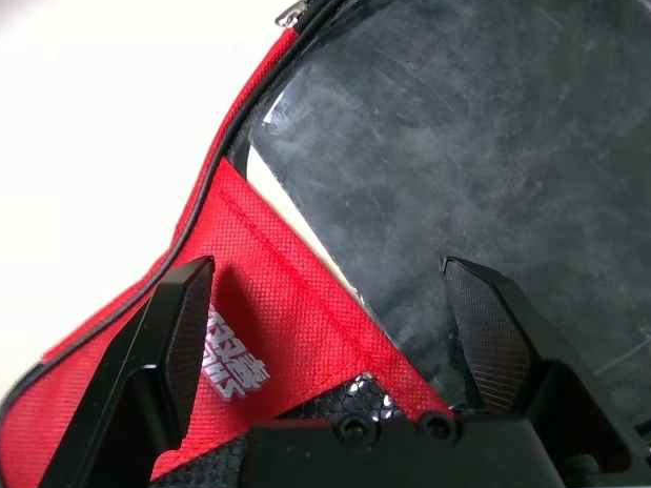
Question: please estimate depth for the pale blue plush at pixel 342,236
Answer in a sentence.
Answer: I'd need a view that shows the pale blue plush, and this one doesn't.

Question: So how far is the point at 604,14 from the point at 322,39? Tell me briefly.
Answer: 8.7 centimetres

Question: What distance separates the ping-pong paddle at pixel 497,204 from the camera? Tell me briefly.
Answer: Close to 12.9 centimetres.

